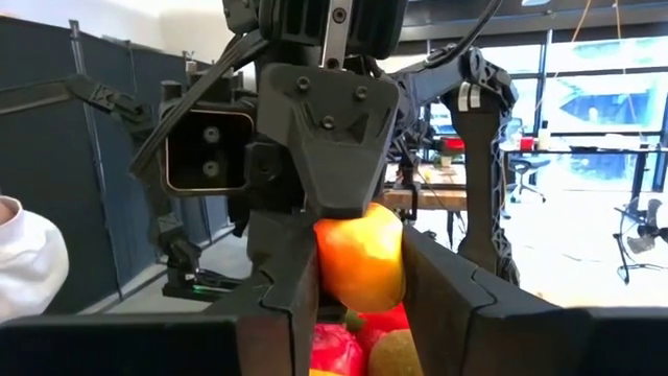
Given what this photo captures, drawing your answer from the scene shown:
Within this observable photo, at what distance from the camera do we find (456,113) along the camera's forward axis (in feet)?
1.555

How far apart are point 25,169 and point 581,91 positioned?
17.030 ft

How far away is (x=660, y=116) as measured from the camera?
3.667 metres

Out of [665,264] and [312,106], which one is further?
[665,264]

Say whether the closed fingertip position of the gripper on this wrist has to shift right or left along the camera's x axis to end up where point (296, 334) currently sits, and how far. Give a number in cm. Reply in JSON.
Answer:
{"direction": "left", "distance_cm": 1.7}

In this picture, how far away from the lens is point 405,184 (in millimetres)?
1690

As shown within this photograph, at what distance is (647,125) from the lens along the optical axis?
12.206ft

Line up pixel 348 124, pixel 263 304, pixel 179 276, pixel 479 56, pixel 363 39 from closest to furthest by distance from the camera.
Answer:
1. pixel 263 304
2. pixel 348 124
3. pixel 363 39
4. pixel 479 56
5. pixel 179 276

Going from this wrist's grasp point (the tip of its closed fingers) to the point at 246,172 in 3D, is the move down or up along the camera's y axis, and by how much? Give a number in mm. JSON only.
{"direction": "up", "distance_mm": 26}

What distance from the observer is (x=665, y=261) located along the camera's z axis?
2507 millimetres

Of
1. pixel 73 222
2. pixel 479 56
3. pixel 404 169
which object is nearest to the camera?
pixel 479 56

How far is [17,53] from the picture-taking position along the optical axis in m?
1.761

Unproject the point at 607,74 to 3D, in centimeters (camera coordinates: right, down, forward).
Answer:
(315.0, -127.1, 382.7)

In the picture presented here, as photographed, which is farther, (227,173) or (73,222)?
(73,222)

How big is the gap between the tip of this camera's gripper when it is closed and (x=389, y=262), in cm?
1.9

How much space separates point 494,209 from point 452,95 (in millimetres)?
182

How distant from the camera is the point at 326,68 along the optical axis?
0.136m

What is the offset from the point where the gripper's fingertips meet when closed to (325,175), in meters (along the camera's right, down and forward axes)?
(-0.013, -0.022, -0.010)

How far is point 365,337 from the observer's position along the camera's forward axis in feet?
0.901

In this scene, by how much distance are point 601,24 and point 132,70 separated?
4.782 metres

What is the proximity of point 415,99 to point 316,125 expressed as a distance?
223 millimetres

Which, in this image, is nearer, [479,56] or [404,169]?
[479,56]

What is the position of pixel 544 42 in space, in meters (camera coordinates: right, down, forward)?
(2.567, -1.738, 4.058)

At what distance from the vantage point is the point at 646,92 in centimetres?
369.8

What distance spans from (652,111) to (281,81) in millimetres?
5085

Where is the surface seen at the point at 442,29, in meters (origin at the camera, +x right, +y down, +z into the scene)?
(1.417, -2.012, 4.342)

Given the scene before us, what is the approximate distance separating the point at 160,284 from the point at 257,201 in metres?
2.831
